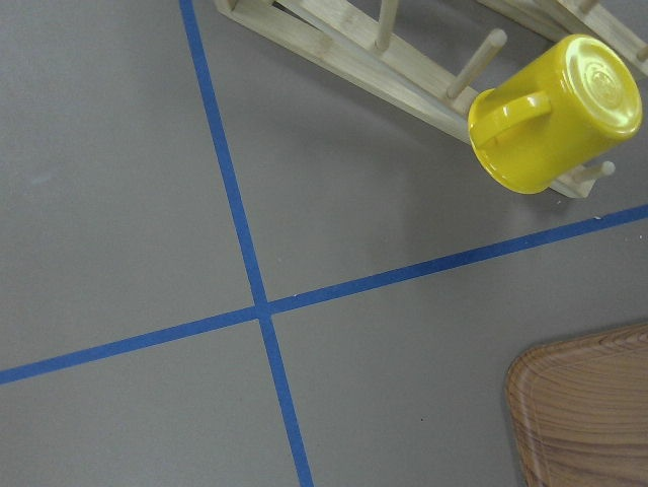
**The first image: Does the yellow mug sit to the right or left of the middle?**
Right.

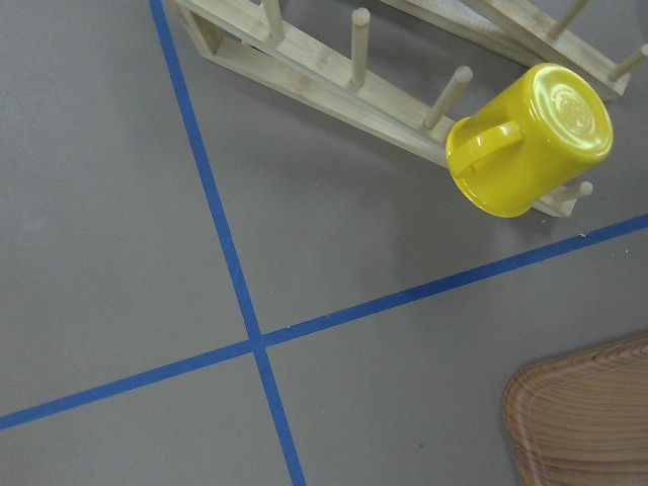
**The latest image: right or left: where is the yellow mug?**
Right.

